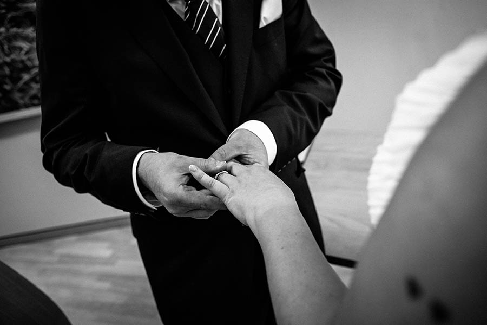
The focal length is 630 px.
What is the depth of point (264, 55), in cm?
101.1
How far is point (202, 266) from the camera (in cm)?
103.5
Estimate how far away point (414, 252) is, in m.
0.514
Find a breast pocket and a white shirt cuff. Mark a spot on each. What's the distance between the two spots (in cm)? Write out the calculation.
Breast pocket: at (269, 33), depth ≈ 100.5 cm
White shirt cuff: at (149, 195), depth ≈ 95.5 cm
Gap across the image ≈ 31.5 cm
Depth gap = 100.5 - 95.5 = 5.0 cm
Total distance = √(gap across the image² + depth gap²) = √(31.5² + 5.0²) = 31.9 cm
